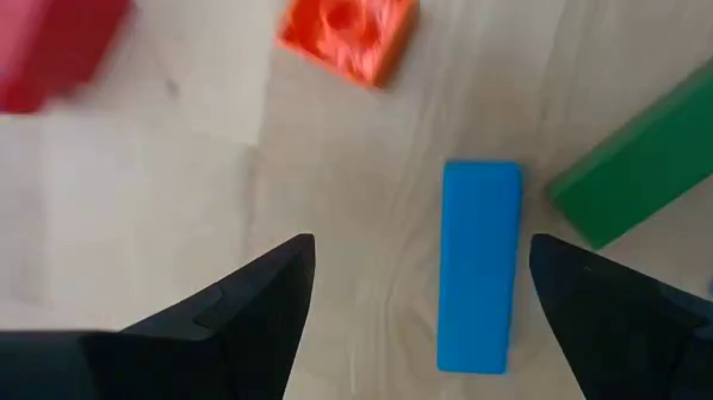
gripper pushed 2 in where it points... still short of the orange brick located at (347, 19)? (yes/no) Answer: No
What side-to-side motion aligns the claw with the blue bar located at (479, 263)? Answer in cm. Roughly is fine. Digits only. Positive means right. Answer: 2
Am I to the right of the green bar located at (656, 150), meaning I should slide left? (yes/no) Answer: No
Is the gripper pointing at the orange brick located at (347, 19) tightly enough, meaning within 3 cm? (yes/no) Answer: No
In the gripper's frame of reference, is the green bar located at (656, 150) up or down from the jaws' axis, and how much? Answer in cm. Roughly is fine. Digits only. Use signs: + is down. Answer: -3
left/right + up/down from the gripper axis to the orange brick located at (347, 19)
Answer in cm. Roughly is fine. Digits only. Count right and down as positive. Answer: [-2, -6]
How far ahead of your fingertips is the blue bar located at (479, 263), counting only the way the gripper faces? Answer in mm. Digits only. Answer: 13
